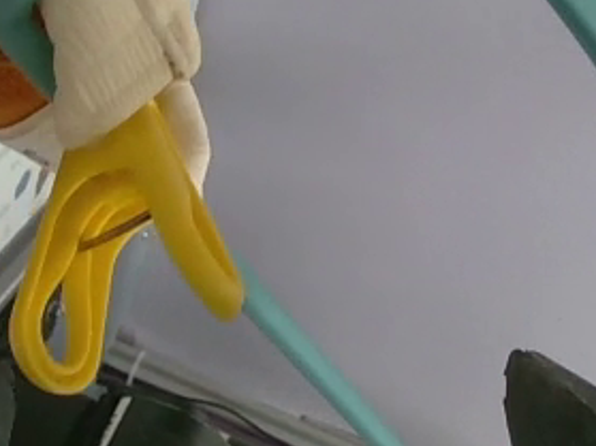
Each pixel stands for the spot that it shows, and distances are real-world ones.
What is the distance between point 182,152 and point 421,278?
568mm

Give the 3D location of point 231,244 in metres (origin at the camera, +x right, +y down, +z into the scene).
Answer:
(-0.058, 0.019, 0.728)

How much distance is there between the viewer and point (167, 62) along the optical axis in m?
0.13

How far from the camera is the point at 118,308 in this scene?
2.526 ft

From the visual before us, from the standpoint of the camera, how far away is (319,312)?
0.74 metres

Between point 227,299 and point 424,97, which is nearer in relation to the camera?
point 227,299

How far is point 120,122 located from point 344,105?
1.650ft

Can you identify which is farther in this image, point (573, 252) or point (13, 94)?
point (573, 252)

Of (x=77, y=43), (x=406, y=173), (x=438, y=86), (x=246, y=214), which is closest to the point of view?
(x=77, y=43)

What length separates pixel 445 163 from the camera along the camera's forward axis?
62.6 centimetres

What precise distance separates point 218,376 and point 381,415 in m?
0.16

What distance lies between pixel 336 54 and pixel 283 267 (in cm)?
20.6

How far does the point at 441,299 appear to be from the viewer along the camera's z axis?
696mm

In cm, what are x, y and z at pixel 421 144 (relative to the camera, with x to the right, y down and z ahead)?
(9.3, -5.9, 62.3)

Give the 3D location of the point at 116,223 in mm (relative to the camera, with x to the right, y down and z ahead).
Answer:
(-30, 0, 137)

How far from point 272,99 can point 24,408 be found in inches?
12.15

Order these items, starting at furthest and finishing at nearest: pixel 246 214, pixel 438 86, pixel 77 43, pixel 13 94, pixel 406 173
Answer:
1. pixel 246 214
2. pixel 406 173
3. pixel 438 86
4. pixel 13 94
5. pixel 77 43

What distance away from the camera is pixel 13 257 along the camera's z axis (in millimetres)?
453

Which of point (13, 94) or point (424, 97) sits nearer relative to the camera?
point (13, 94)

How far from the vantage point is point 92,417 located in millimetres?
435

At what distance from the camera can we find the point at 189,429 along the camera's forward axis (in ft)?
1.41

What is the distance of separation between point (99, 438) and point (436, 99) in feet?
1.10

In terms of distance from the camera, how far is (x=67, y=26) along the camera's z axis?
0.398ft
